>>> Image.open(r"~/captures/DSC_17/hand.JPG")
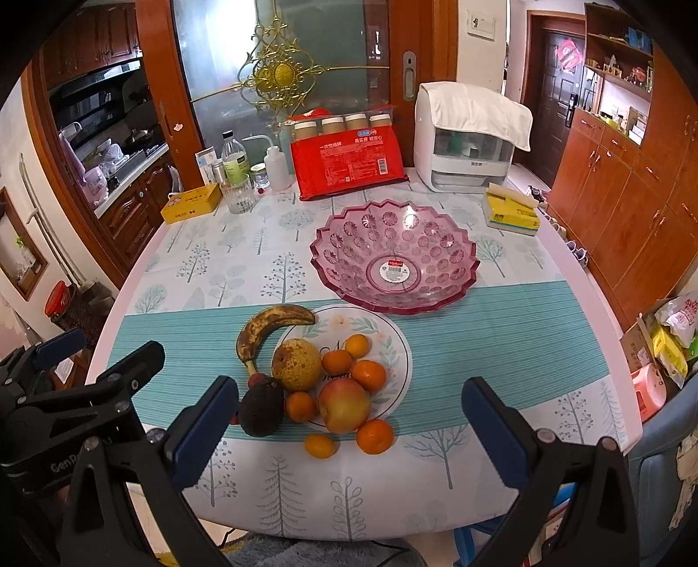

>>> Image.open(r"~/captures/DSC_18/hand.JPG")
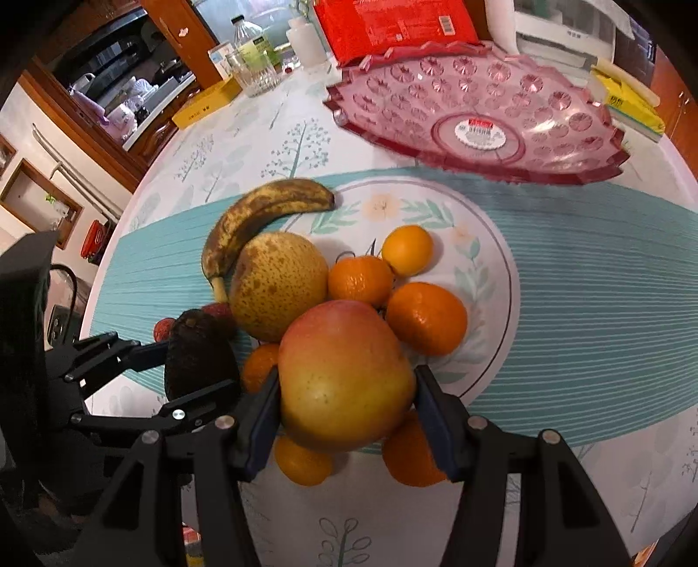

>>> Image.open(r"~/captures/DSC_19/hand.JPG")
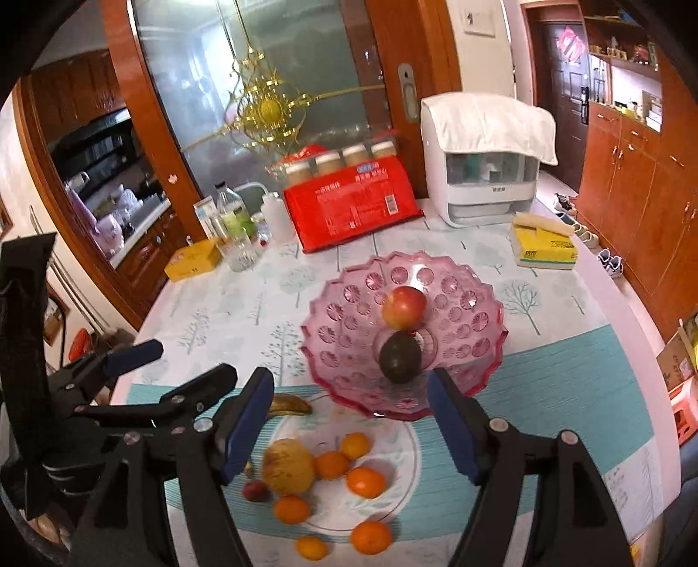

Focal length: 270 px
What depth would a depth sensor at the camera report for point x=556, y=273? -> around 0.41 m
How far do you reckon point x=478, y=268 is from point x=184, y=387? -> around 0.50 m
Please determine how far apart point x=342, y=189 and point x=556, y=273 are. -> around 0.48 m
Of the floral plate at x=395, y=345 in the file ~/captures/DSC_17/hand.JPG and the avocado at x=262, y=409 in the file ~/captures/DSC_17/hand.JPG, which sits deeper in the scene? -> the floral plate
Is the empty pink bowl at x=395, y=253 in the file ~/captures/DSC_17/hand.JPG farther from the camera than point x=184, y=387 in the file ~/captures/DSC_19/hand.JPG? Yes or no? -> yes
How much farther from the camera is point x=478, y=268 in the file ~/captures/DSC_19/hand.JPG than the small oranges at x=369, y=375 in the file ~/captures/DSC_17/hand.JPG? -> 0.14 m
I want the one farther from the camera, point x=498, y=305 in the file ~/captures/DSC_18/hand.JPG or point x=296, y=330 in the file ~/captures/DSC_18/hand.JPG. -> point x=498, y=305 in the file ~/captures/DSC_18/hand.JPG
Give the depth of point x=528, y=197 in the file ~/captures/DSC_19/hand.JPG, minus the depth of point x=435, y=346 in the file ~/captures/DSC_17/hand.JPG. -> 0.09 m
